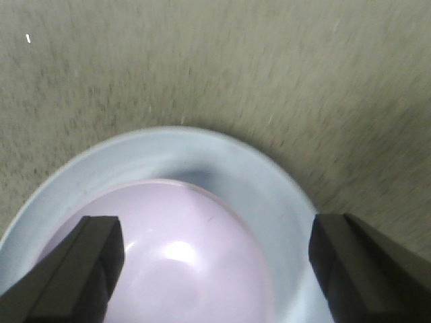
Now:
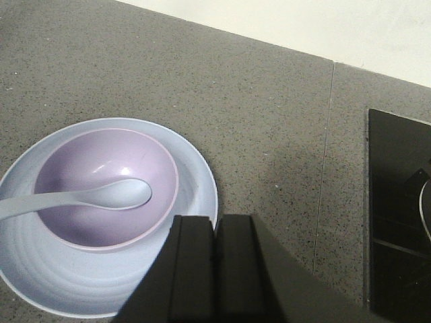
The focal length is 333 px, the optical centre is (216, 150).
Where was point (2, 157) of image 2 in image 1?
[11, 188]
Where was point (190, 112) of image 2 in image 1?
[291, 95]
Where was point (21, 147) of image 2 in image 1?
[36, 169]
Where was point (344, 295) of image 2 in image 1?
out of view
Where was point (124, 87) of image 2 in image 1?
[181, 51]
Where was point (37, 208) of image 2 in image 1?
out of view
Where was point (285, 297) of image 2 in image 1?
on the gripper
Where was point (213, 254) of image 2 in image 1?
on the gripper
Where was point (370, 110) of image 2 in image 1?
out of view
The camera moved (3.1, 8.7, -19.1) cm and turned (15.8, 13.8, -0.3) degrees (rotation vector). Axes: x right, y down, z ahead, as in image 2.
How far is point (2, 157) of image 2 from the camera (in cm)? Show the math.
Same point in image 1: (11, 188)
Lens distortion: small
Without the rotation = (11, 188) rotated by (-15.8, -13.8, 0.3) degrees = (-149, 306)
Disparity in x = -149 - 2 = -151 px
Pixels from centre = -149 - 216 = -365 px
Depth = (focal length * move right - pixels from centre * move ahead) / disparity = (333 * 3.1 - (-365) * (-19.1)) / (-151) = (1032.3 - 6971.5) / (-151) = -5939.2 / (-151) = 39.3 cm
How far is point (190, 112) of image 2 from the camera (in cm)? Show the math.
Same point in image 1: (291, 95)
Lens distortion: small
Without the rotation = (291, 95) rotated by (-15.8, -13.8, 0.3) degrees = (209, 188)
Disparity in y = 188 - 112 = 76 px
Pixels from centre = 188 - 150 = 38 px
Depth = (focal length * move down - pixels from centre * move ahead) / disparity = (333 * 8.7 - 38 * (-19.1)) / 76 = (2897.1 - (-725.8)) / 76 = 3622.9 / 76 = 47.7 cm
